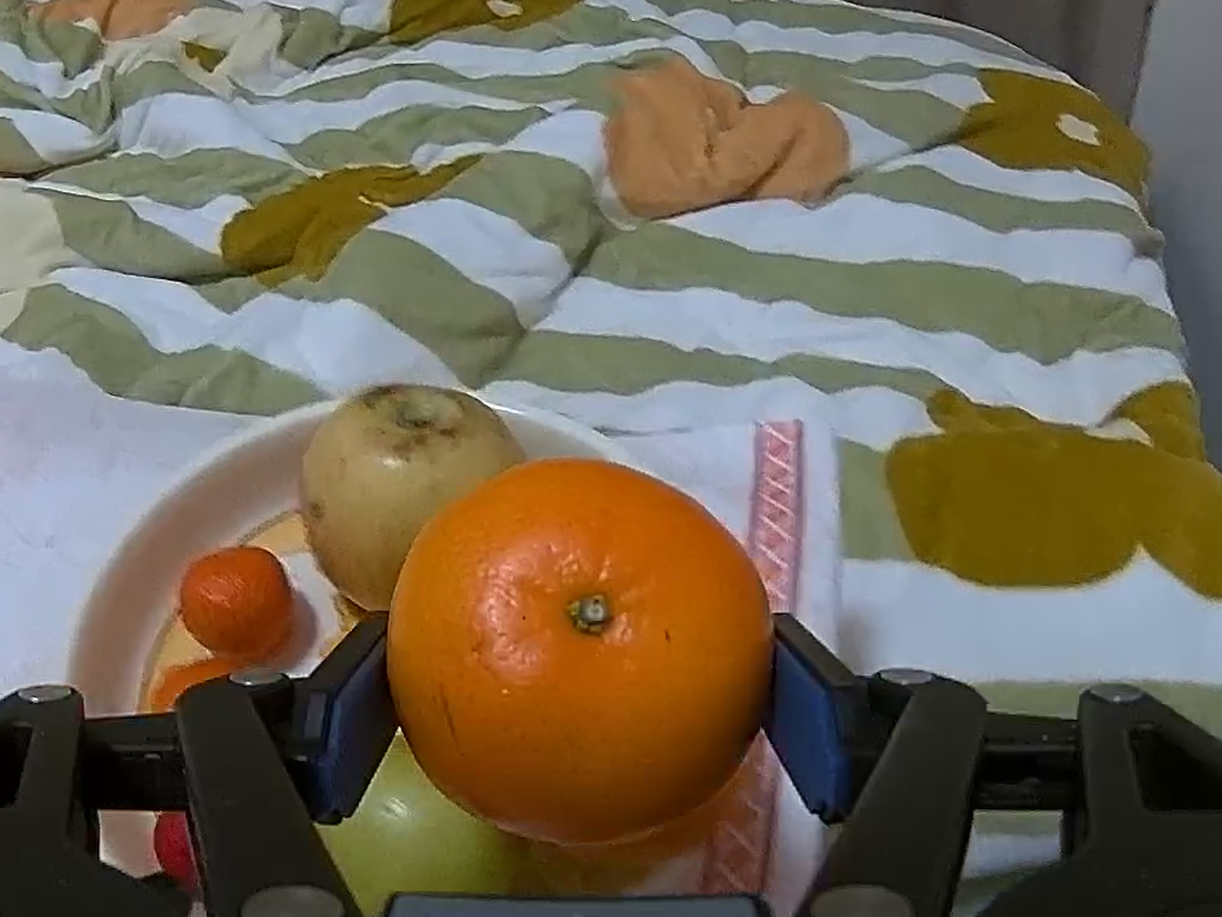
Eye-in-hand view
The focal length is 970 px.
What is the depth value of the orange at (577, 625)? Use centimetres. Number only.

11.2

would the orange at (577, 625) be more than 8 centimetres across
Yes or no?

No

please estimate depth for the green apple at (404, 842)
Use centimetres. Number only.

19.7

